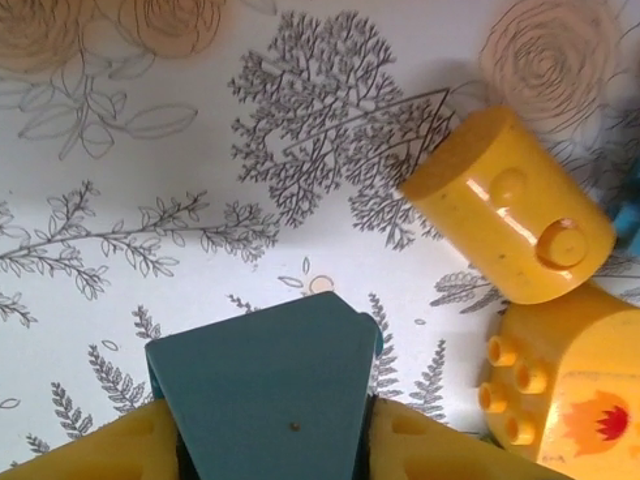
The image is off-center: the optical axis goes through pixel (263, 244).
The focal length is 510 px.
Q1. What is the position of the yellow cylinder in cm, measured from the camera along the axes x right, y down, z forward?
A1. (5.9, -0.9, 12.2)

